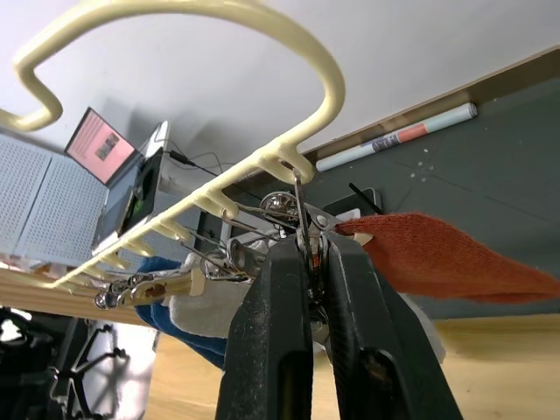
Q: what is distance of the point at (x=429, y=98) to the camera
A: 105.6 cm
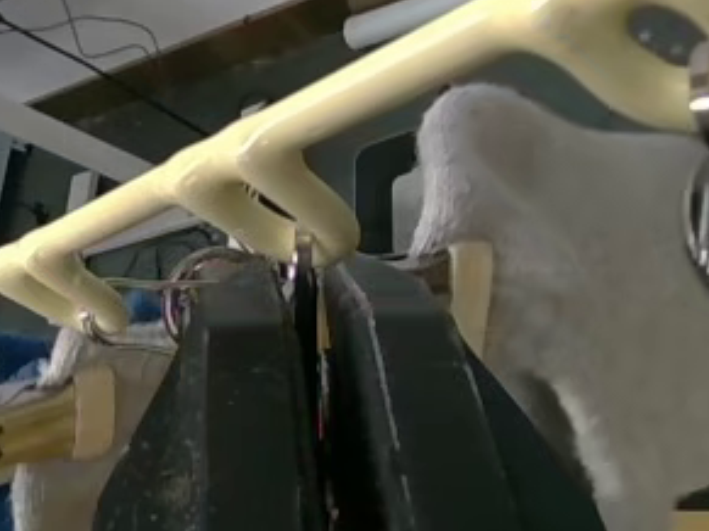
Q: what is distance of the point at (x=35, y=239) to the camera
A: 11.3 cm
